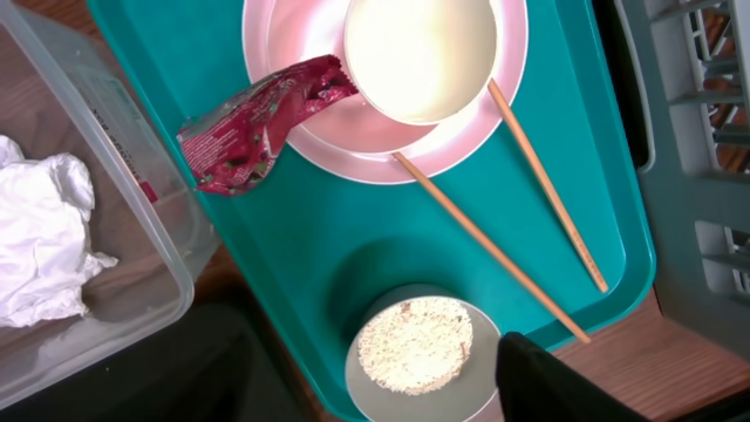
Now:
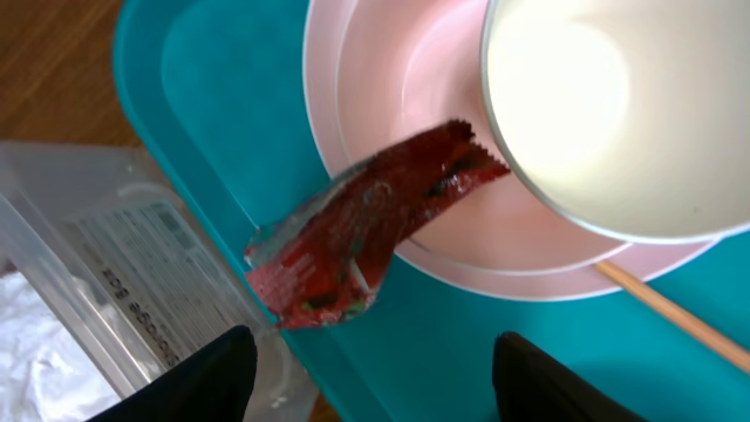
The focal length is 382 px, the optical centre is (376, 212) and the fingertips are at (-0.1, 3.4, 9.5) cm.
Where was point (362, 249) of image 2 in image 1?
[272, 125]
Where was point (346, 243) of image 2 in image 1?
[263, 120]
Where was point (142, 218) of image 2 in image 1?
[107, 87]
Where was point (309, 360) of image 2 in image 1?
[217, 217]
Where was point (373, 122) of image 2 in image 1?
[287, 51]
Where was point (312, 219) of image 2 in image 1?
[240, 104]
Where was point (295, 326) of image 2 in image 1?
[210, 190]
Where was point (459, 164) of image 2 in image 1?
[332, 82]
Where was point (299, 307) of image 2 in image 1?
[221, 166]
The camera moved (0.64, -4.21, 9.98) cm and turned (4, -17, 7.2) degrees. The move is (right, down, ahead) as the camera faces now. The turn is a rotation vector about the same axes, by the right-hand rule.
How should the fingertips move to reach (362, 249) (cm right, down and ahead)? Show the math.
Match in image 1: (272, 125)
Lens distortion: small
With the camera's turn undone = (272, 125) rotated by (-4, 17, -7.2) degrees = (380, 162)
Parallax in y = 162 - 249 = -87 px
Pixels from centre = 162 - 212 = -50 px
Depth = (focal length * move down - pixels from centre * move ahead) / parallax = (382 * (-4.21) - (-50) * 9.98) / (-87) = (-1608.22 - (-499)) / (-87) = -1109.22 / (-87) = 12.7 cm
Right of the camera = (x - centre x) * depth / focal length = (362 - 376) * 12.7 / 382 = -0.5 cm
Down from the camera = (y - centre y) * depth / focal length = (249 - 212) * 12.7 / 382 = 1.2 cm
Offset = (right, down, depth) - fingertips = (-0.5, 1.2, 12.7) - (-0.1, 3.4, 9.5) = (-0.4, -2.2, 3.2) cm
Between the fingers? no
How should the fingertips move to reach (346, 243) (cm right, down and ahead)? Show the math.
Match in image 1: (263, 120)
Lens distortion: small
With the camera's turn undone = (263, 120) rotated by (-4, 17, -7.2) degrees = (372, 158)
Parallax in y = 158 - 243 = -85 px
Pixels from centre = 158 - 212 = -54 px
Depth = (focal length * move down - pixels from centre * move ahead) / parallax = (382 * (-4.21) - (-54) * 9.98) / (-85) = (-1608.22 - (-538.92)) / (-85) = -1069.3 / (-85) = 12.6 cm
Right of the camera = (x - centre x) * depth / focal length = (346 - 376) * 12.6 / 382 = -1.0 cm
Down from the camera = (y - centre y) * depth / focal length = (243 - 212) * 12.6 / 382 = 1.0 cm
Offset = (right, down, depth) - fingertips = (-1.0, 1.0, 12.6) - (-0.1, 3.4, 9.5) = (-0.9, -2.4, 3.1) cm
Between the fingers? no
